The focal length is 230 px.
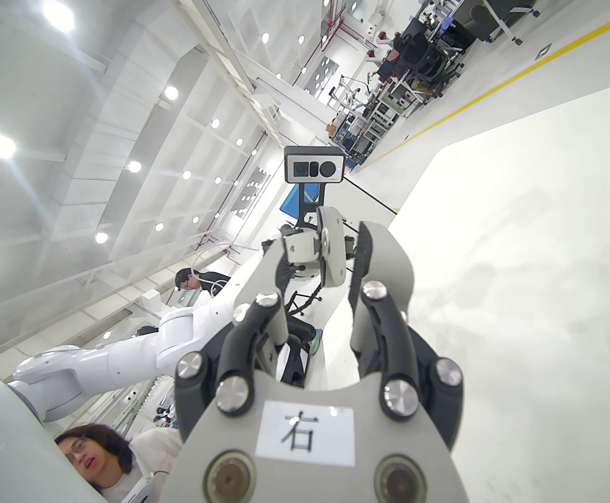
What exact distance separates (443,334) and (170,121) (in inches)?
171.86

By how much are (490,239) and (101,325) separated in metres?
5.40

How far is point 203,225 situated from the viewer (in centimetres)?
606.9

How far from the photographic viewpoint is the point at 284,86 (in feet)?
14.42

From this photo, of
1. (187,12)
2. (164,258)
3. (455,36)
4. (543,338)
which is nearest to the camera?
(543,338)

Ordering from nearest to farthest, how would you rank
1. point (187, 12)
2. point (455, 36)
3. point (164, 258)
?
1. point (187, 12)
2. point (455, 36)
3. point (164, 258)

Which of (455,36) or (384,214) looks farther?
(455,36)

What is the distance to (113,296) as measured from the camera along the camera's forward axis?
4138mm

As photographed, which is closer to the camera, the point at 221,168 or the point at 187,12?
the point at 187,12

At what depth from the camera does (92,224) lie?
314.9cm

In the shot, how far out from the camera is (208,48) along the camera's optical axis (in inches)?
120.25

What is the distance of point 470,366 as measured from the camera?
0.22 meters

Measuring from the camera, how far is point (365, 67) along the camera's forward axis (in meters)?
5.61

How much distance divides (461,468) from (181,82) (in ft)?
14.52

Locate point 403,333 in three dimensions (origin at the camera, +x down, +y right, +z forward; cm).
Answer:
(2.9, 3.1, 7.1)

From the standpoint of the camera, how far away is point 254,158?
617.7 cm

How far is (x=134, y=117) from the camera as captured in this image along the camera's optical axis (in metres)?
2.84

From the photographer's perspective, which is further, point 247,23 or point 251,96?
point 251,96

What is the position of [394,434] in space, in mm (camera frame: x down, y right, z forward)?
(44, 20, 49)

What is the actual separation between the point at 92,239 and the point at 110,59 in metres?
2.52

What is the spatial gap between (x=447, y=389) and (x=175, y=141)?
184.20 inches

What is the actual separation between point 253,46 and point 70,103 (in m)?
3.25

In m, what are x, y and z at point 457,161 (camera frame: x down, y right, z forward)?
(-0.164, 0.317, 0.464)
